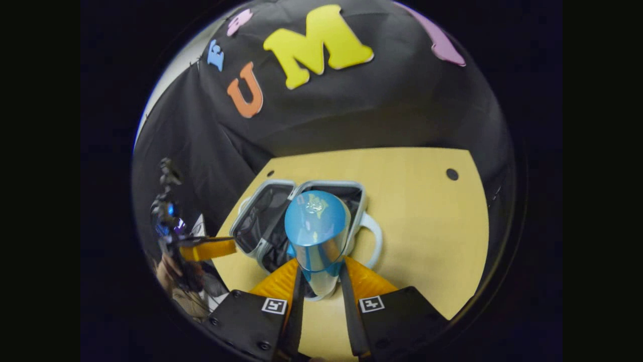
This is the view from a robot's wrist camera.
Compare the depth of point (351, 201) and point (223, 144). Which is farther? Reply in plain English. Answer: It would be point (223, 144).
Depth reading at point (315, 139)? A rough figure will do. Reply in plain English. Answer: It's 673 millimetres away.
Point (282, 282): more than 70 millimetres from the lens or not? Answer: yes
